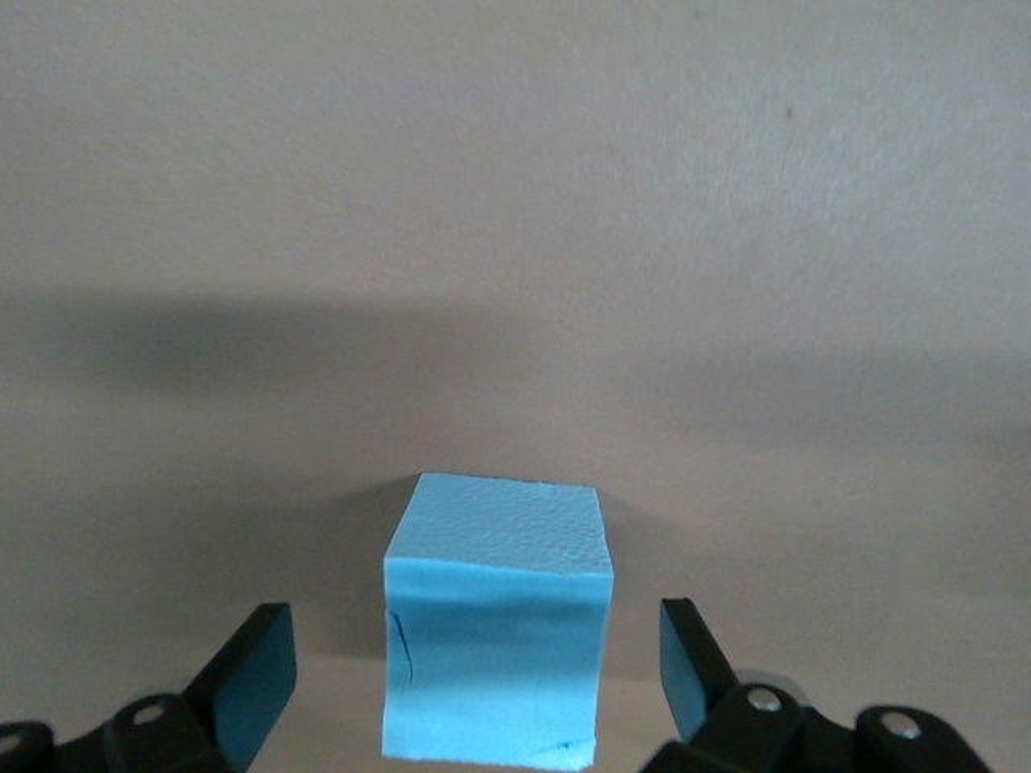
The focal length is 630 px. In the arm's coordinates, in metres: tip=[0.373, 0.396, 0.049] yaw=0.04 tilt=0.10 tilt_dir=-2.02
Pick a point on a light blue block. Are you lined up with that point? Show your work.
Light blue block: pixel (495, 564)
Going straight down, the gripper lands at: (478, 615)
Offset right in the image ≈ 0.006 m
Offset up in the image ≈ 0.022 m
Image right, in the arm's axes = (cos(yaw), sin(yaw)) = (cos(0.04), sin(0.04)) = (0.999, 0.040)
Image up, in the arm's axes = (-sin(yaw), cos(yaw)) = (-0.040, 0.999)
Move = offset right × image right + offset up × image up = 0.006 × (0.999, 0.040) + 0.022 × (-0.040, 0.999) = (0.005, 0.022) m
New position = tip + move = (0.373, 0.396) + (0.005, 0.022) = (0.378, 0.418) m
Distance to move = √(0.005² + 0.022²) = 0.023 m
Lined up (within 0.02 m)? 0.023 ≥ 0.02, so no
